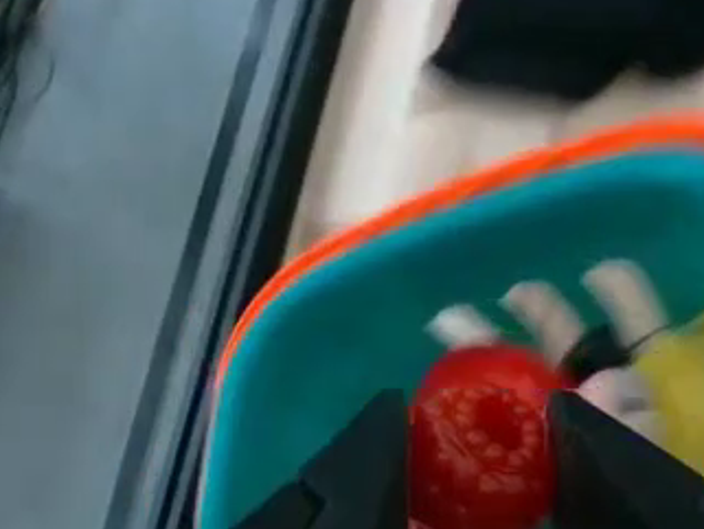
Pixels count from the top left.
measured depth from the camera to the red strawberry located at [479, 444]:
10 cm
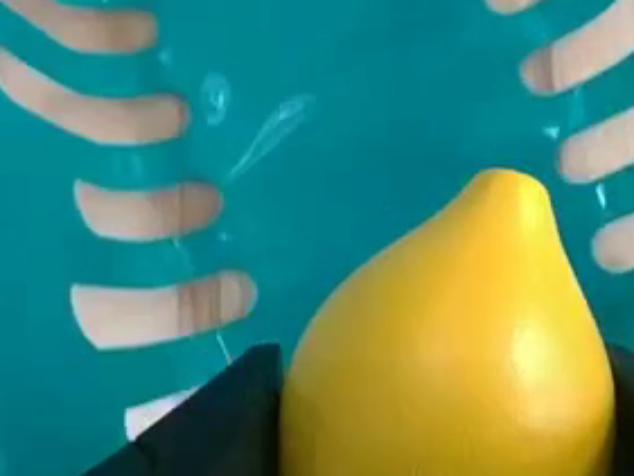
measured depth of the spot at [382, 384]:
8 cm
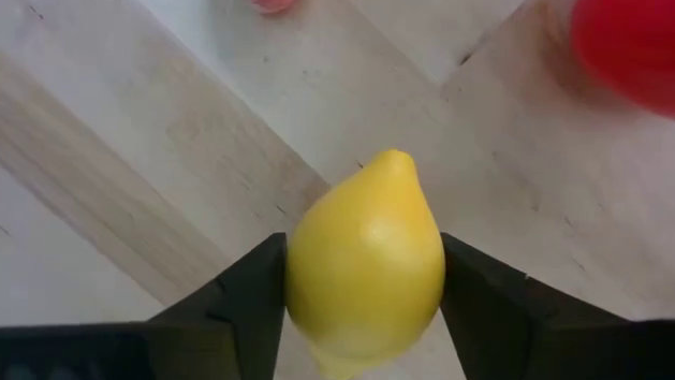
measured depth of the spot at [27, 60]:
12 cm
